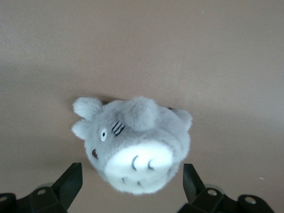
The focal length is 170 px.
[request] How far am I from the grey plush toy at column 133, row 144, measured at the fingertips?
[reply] Approximately 0.059 m.
